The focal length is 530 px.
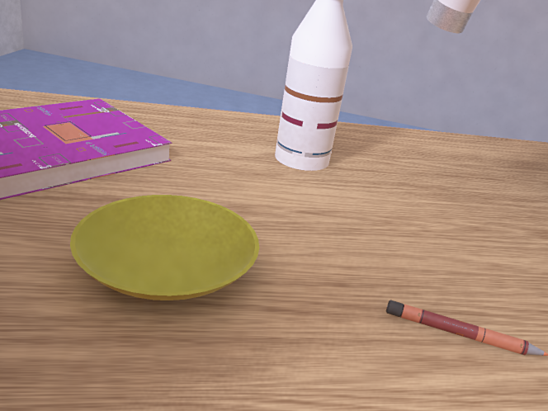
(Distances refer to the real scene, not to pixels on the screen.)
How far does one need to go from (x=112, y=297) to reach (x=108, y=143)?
203mm

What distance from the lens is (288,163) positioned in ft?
1.83

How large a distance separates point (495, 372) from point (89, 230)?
28.3cm

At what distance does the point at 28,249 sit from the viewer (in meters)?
0.38

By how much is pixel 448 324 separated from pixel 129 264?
0.22 metres

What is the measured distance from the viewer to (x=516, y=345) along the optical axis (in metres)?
0.34

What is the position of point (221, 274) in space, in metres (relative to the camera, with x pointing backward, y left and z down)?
(-0.368, 0.036, 0.048)

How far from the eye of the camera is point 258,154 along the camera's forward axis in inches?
22.65

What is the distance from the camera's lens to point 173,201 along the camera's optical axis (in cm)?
41.7

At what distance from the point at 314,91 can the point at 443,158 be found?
219 millimetres

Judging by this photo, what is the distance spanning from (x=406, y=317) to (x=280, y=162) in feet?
0.84

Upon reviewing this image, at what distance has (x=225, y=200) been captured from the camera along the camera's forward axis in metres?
0.47

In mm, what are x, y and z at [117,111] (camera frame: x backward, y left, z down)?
(-574, 167, -100)

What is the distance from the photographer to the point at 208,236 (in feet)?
1.33

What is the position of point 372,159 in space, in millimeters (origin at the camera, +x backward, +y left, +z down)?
(-608, -114, -53)

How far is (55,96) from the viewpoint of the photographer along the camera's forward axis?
0.65 meters

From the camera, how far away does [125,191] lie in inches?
18.28
